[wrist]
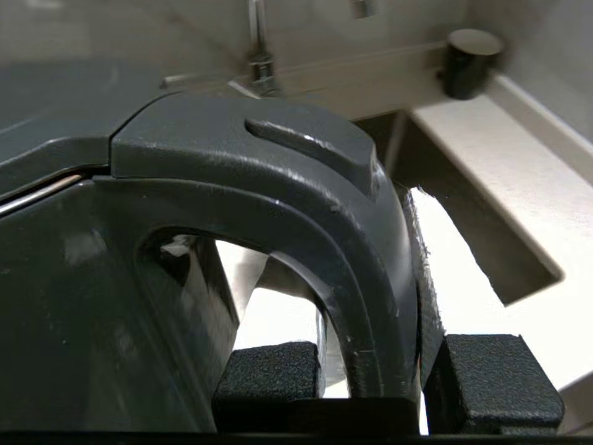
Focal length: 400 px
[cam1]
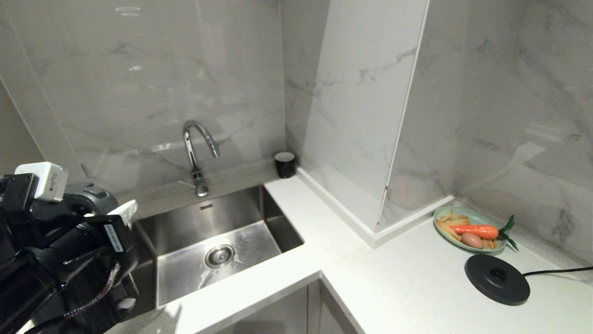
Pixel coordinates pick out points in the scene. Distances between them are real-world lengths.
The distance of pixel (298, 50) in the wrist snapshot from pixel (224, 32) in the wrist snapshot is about 12.8 centimeters.
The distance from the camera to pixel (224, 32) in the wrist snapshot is 61.5 centimeters.
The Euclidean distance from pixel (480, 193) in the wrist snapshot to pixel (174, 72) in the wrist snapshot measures 50.1 centimeters.
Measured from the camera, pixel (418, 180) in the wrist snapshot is 73.3 centimeters away.
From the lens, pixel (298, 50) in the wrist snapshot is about 68.1 centimeters away.
